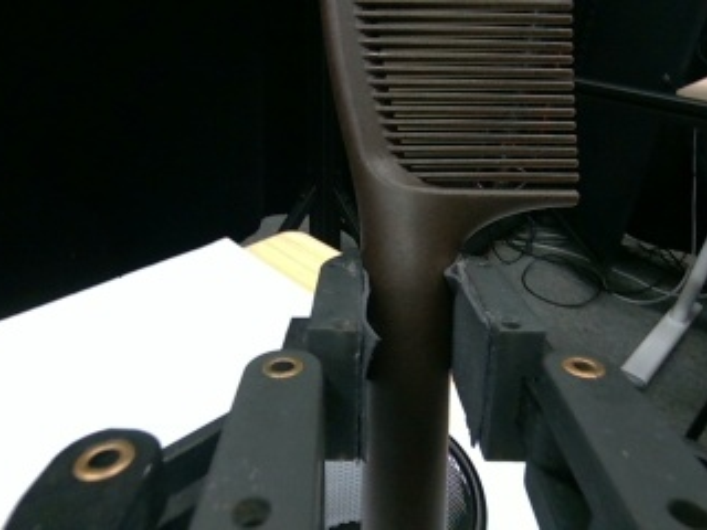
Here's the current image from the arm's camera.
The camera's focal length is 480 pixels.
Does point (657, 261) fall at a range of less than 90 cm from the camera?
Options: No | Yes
No
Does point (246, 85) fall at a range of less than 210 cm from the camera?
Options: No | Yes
Yes
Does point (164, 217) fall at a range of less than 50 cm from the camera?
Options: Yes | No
No
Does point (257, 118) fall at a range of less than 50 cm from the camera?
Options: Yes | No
No
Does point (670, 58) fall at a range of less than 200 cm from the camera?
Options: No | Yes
Yes
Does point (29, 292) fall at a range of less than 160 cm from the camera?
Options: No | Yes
Yes
